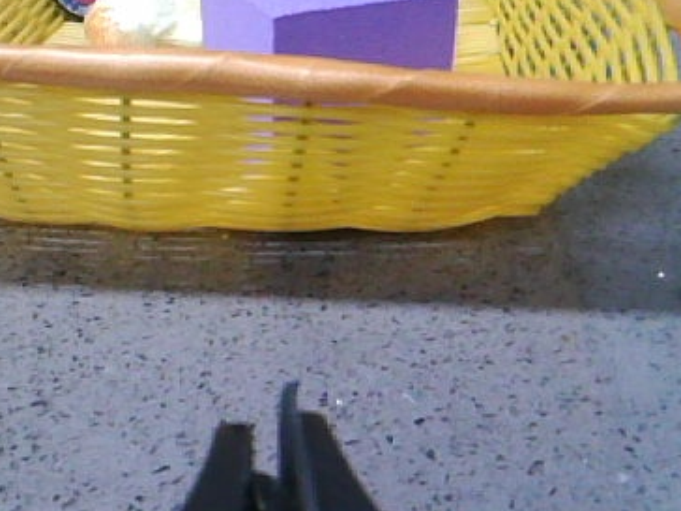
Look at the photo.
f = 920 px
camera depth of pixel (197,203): 261 mm
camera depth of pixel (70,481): 203 mm
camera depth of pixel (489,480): 212 mm
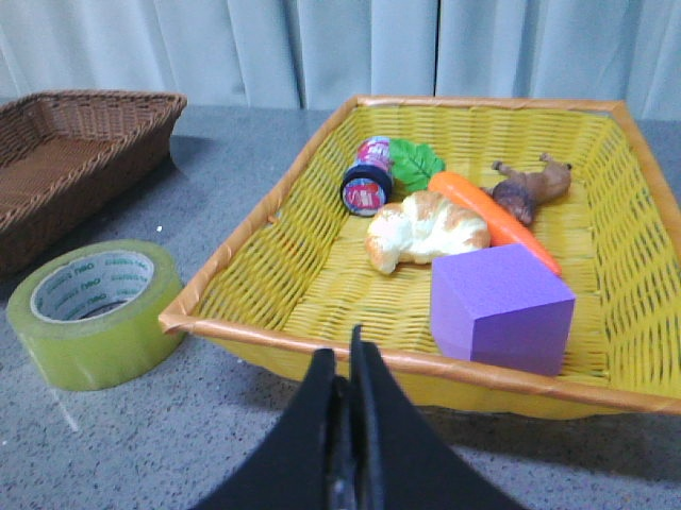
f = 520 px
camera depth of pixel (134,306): 348 mm
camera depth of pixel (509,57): 670 mm
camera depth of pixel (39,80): 887 mm
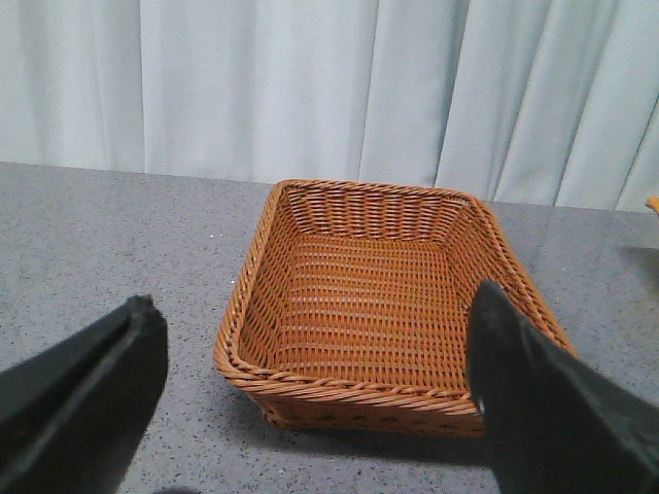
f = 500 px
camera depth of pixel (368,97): 703 mm
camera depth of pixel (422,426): 337 mm
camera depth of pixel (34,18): 652 mm
